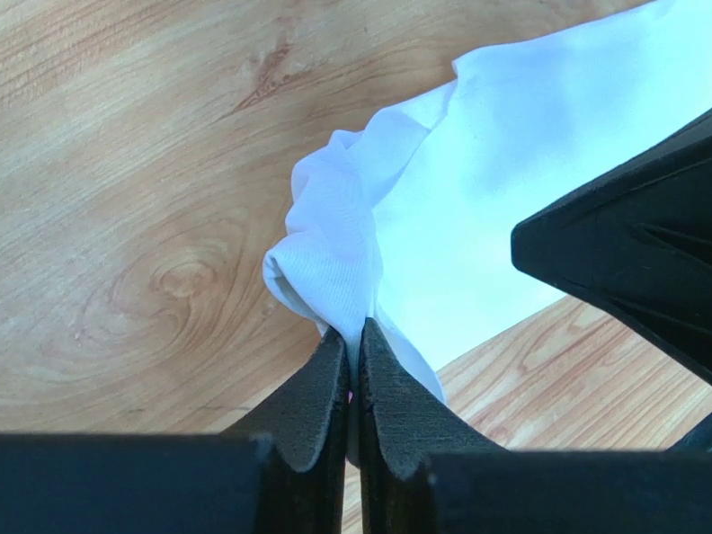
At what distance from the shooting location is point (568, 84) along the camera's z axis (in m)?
0.20

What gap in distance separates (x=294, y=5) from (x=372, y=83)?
0.103ft

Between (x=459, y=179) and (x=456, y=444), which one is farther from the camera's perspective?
(x=459, y=179)

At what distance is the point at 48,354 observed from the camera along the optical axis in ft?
0.53

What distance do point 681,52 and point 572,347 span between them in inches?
4.48

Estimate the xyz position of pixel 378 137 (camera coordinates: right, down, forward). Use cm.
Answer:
(0.7, -3.9, 17.7)

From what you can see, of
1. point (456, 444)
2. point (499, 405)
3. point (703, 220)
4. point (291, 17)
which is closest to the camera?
point (456, 444)

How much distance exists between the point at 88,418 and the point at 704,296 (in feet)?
0.52

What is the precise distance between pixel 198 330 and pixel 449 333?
0.269ft

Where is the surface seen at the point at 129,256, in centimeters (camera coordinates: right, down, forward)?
(-6.3, -0.3, 16.3)

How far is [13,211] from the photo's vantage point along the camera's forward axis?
0.15 m

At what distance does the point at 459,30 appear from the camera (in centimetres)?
18.3

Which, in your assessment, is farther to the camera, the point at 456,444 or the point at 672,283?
the point at 672,283

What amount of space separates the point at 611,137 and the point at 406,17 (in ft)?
0.28

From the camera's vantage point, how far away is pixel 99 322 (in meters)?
0.16

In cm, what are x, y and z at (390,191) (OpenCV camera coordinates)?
(1.1, -2.3, 18.1)

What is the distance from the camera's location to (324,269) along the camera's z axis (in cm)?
13.8

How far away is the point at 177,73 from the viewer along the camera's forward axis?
0.522 feet

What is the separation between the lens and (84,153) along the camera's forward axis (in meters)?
0.15

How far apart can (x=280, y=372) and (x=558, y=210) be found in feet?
0.32

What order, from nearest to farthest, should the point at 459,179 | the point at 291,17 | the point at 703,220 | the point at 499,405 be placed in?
1. the point at 703,220
2. the point at 291,17
3. the point at 459,179
4. the point at 499,405

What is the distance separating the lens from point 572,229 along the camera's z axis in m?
0.14

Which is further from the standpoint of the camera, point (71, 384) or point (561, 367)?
point (561, 367)
